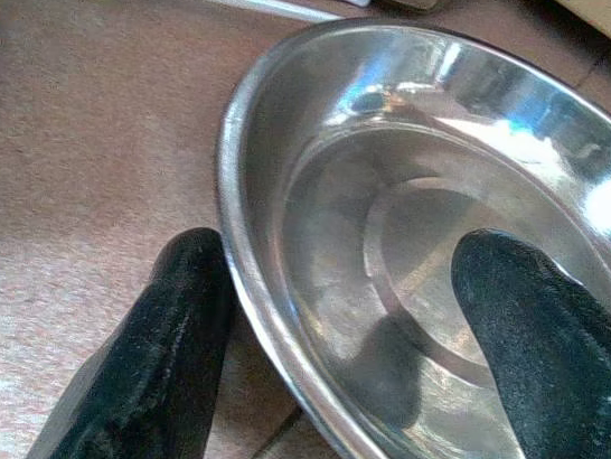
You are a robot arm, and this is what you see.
When the point at x=491, y=357 and the point at x=400, y=378 are compared by distance to the camera, the closer is the point at x=491, y=357.
In the comparison between the point at x=460, y=67 and the point at x=181, y=365, the closer to the camera is the point at x=181, y=365.
Of the point at x=128, y=309 and the point at x=482, y=151, the one nearer the lens is the point at x=128, y=309.
Straight-line distance, the point at x=181, y=365 to the point at x=128, y=309: 4.4cm.
Measured point to point, the point at x=400, y=378 and the point at x=460, y=67 are 11.7cm apart.
The point at x=563, y=111 and the point at x=482, y=151 are 3.4cm apart.
